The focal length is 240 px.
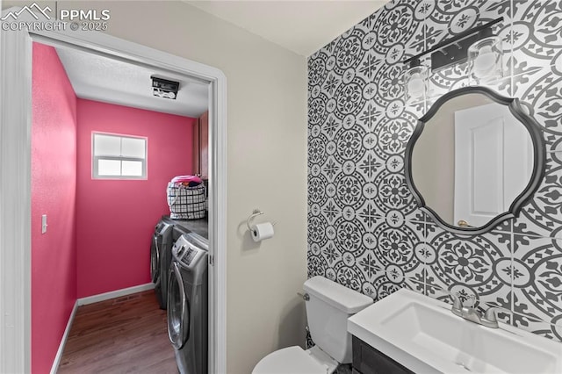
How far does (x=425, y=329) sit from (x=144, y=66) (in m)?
1.83

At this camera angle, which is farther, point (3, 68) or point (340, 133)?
point (340, 133)

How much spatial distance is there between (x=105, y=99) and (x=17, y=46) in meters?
2.36

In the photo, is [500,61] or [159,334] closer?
[500,61]

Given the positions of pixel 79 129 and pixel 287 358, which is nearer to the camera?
pixel 287 358

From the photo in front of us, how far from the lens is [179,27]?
127 cm

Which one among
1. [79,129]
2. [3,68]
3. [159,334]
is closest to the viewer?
[3,68]

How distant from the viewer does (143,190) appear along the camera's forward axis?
3.24 m

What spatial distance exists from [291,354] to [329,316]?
0.33m

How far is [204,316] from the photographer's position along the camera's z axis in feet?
4.98

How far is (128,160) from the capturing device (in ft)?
10.5

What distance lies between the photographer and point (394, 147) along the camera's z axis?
1259mm

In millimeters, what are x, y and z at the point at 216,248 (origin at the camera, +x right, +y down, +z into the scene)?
(-380, 360, 1397)

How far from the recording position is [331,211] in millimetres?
1625

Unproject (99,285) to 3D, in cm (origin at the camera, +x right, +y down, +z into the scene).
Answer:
(-223, 122, 292)

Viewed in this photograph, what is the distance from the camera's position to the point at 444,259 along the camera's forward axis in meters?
1.08

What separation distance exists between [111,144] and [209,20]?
8.26 ft

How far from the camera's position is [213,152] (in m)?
1.41

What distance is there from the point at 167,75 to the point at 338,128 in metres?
1.06

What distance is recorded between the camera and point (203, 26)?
1.35 meters

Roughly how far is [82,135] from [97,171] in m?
0.45

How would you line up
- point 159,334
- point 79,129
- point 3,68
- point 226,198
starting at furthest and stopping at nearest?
point 79,129, point 159,334, point 226,198, point 3,68

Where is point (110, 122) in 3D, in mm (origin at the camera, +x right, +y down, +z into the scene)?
(-2169, -820, 3012)
